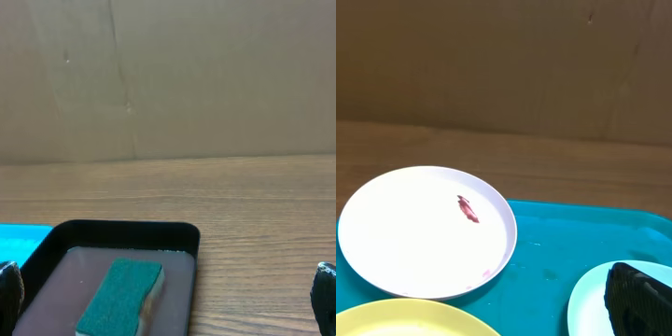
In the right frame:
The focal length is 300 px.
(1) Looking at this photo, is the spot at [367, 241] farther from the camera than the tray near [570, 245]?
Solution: No
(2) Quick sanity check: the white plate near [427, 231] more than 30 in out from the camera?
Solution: No
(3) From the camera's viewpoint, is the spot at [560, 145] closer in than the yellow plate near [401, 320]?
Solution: No
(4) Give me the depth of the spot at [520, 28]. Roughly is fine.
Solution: Around 0.52 m.
